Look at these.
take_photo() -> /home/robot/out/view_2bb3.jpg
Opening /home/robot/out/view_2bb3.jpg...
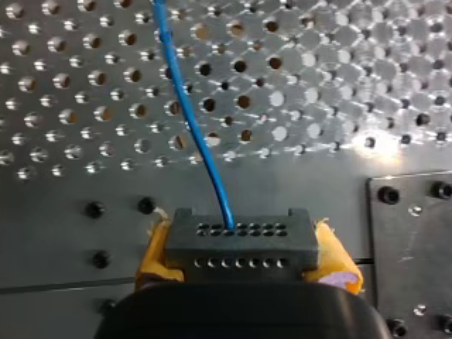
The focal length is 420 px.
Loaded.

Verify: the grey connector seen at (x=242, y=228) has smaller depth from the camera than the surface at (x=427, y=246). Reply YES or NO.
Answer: YES
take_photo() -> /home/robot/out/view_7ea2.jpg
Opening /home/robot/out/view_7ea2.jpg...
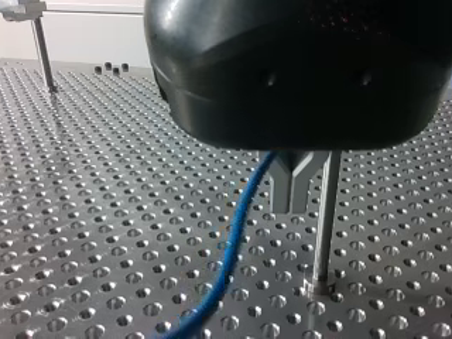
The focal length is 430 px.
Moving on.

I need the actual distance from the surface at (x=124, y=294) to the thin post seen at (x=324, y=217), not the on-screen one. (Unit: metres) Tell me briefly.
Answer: I get 0.111 meters.
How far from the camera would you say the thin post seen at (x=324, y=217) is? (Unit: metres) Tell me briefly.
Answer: 0.210 meters.
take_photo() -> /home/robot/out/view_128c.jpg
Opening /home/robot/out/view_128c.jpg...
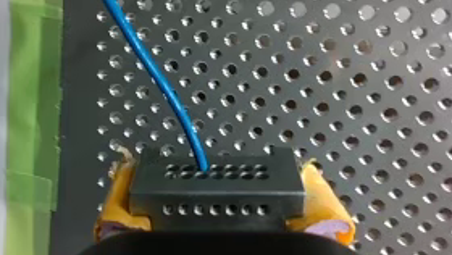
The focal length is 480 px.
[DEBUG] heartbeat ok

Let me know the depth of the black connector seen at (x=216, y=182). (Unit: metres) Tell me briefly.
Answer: I'd estimate 0.116 meters.
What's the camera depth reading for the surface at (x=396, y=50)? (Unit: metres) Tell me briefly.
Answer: Approximately 0.294 meters.
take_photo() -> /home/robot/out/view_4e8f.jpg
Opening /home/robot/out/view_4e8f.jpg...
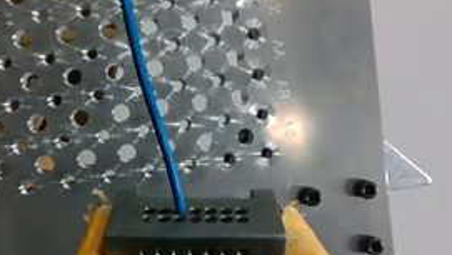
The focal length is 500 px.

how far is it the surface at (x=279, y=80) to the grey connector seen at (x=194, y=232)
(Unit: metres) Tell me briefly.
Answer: Around 0.157 meters.
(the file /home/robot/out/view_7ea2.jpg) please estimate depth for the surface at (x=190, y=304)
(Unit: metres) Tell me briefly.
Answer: That's 0.220 meters.
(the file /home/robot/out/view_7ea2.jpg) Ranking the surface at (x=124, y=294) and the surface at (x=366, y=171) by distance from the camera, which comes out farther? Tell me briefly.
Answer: It would be the surface at (x=366, y=171).
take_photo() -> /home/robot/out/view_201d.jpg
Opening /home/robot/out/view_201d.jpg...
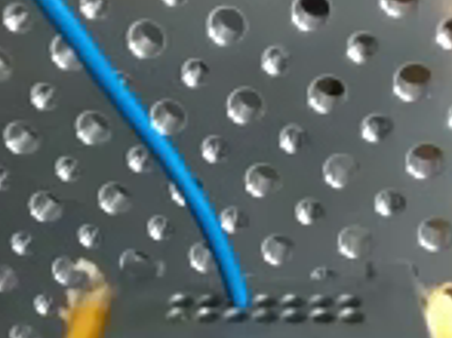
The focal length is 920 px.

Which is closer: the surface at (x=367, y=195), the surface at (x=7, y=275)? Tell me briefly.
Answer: Going with the surface at (x=367, y=195).
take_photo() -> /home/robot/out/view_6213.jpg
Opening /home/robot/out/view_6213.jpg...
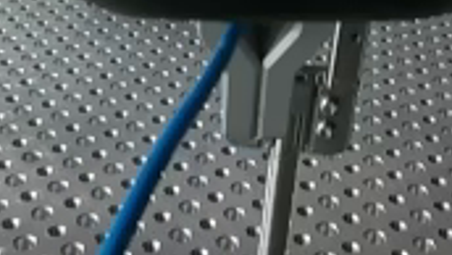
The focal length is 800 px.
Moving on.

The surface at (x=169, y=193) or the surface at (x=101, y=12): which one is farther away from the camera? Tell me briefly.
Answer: The surface at (x=101, y=12) is the farther one.
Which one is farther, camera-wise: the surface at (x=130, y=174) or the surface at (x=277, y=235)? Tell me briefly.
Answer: The surface at (x=130, y=174).
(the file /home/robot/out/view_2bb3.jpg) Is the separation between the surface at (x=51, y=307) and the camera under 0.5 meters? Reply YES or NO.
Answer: YES
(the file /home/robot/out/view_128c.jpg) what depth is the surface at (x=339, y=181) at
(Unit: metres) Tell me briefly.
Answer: About 0.319 meters from the camera.
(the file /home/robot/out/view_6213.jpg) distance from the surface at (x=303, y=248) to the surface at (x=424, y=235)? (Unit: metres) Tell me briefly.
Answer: They're about 0.055 meters apart.
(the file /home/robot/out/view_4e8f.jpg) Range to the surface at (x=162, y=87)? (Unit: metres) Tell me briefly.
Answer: 0.246 meters from the camera.
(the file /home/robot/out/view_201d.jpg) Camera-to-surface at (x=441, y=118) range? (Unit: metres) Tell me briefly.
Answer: 0.214 meters, roughly.
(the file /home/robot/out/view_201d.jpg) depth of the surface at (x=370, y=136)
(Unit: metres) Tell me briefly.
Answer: Roughly 0.221 meters from the viewpoint.
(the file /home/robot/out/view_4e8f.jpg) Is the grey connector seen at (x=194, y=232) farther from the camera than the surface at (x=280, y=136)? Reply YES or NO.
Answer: NO
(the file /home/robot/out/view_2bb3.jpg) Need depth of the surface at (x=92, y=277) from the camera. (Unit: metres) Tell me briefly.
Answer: The depth is 0.256 meters.
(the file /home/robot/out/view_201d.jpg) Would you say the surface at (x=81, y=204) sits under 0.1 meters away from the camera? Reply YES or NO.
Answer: NO
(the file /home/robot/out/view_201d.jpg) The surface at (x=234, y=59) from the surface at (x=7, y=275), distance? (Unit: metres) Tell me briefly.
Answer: Estimated: 0.096 meters.
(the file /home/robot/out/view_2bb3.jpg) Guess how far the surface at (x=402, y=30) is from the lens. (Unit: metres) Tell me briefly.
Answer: I'd estimate 0.236 meters.
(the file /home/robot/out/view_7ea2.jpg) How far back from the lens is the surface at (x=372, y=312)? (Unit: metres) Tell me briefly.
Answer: I'd estimate 0.210 meters.
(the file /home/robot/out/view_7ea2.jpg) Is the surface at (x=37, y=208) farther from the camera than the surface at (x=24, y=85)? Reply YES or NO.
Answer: NO
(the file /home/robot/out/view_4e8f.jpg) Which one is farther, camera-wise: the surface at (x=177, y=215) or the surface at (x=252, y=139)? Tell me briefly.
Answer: My answer is the surface at (x=252, y=139).
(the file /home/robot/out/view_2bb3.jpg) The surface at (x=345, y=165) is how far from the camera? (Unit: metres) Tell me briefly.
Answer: About 0.244 meters from the camera.
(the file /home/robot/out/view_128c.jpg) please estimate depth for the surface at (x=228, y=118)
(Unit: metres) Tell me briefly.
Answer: I'd say 0.324 meters.
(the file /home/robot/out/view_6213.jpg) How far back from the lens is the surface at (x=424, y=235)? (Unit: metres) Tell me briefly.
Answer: 0.348 meters from the camera.
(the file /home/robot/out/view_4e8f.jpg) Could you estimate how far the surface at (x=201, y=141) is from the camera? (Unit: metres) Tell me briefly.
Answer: Around 0.250 meters.
